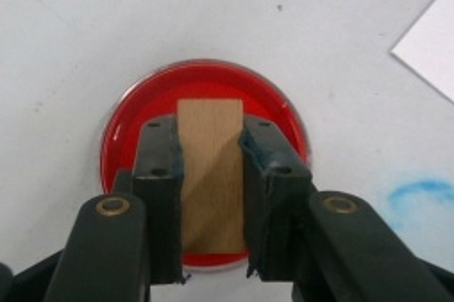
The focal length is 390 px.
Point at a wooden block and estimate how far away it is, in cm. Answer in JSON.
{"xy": [210, 117], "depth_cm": 10.2}
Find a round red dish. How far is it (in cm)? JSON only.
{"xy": [195, 79], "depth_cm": 14.7}
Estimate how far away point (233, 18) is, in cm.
16.3
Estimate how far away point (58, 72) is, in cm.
16.4
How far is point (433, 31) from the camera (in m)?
0.157
